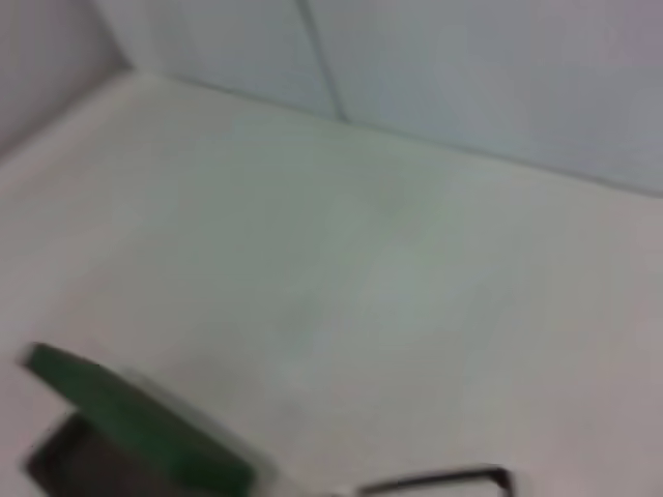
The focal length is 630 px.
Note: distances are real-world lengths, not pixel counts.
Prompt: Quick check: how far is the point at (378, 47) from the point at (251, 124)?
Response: roughly 23.9 centimeters

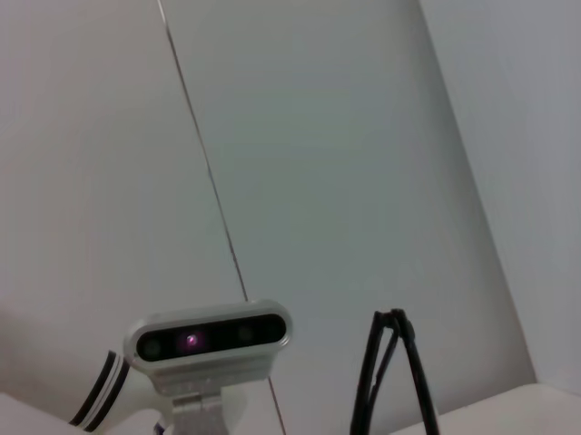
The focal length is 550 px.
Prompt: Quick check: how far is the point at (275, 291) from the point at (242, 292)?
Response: roughly 4.7 centimeters

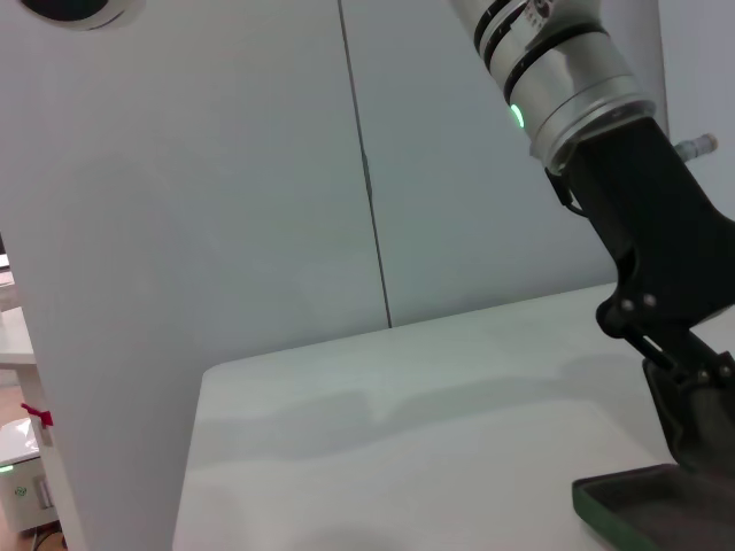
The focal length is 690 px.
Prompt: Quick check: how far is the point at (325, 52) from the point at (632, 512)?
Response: roughly 58.6 centimeters

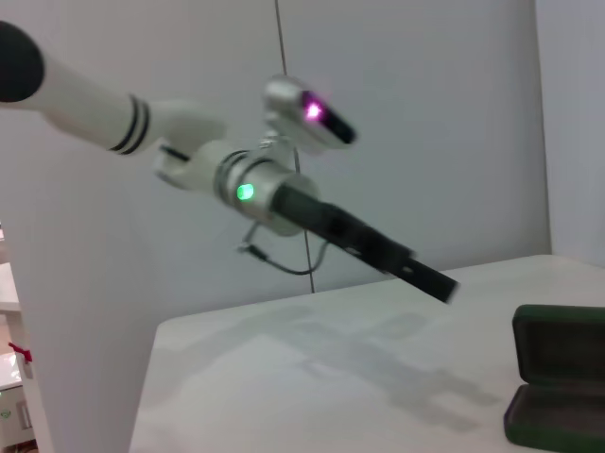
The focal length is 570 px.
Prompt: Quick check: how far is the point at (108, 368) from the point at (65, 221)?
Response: roughly 21.7 centimeters

